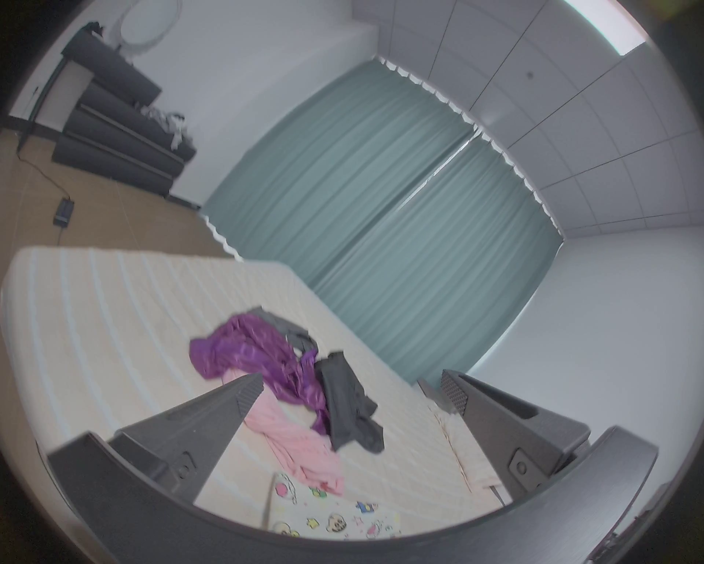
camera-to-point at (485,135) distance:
1.52m
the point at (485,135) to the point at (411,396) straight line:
2.72m
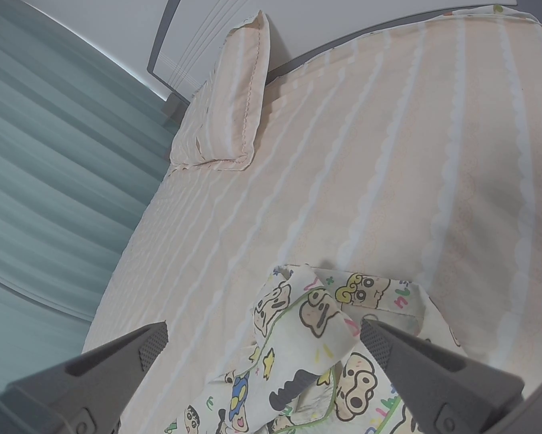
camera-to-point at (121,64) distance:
1.01m
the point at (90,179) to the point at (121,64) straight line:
0.82m
